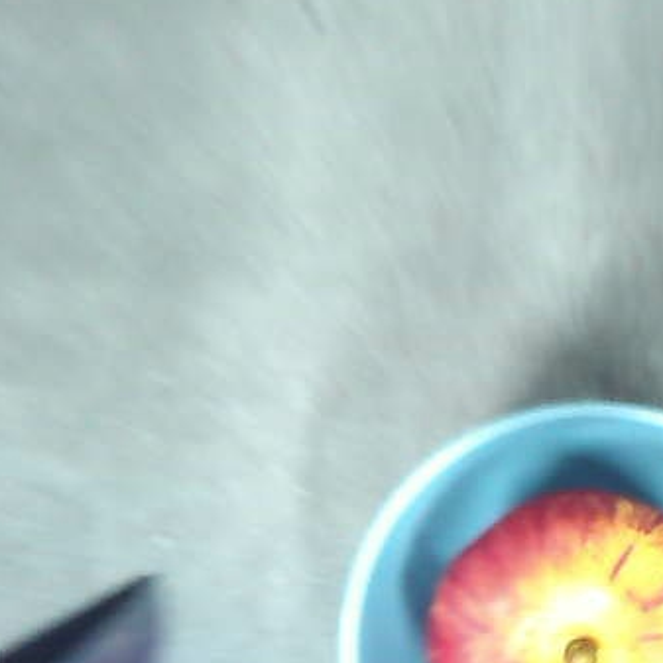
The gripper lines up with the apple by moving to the right.
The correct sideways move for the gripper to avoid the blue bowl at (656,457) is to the left.
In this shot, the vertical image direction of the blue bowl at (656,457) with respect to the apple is up.
